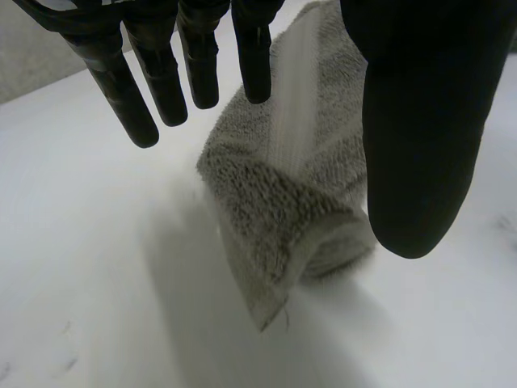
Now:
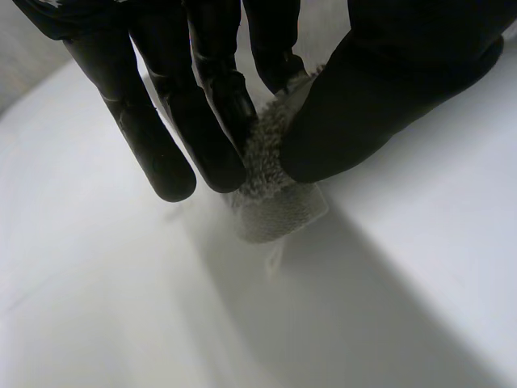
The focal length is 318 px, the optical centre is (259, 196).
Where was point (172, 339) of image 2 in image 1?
out of view
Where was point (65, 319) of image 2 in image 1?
out of view
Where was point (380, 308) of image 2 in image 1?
out of view
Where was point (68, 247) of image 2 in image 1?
out of view
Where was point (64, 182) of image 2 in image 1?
out of view
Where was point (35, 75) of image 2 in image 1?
out of view
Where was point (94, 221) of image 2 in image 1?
out of view
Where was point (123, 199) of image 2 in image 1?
out of view
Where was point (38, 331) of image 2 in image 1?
out of view
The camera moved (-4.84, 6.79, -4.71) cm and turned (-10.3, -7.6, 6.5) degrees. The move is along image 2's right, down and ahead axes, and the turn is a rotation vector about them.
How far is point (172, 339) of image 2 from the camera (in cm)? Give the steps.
Same point in image 1: out of view, so can't triangulate
Depth ≈ 22.5 cm
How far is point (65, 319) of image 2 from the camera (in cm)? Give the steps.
Same point in image 1: out of view, so can't triangulate
Depth ≈ 26.1 cm
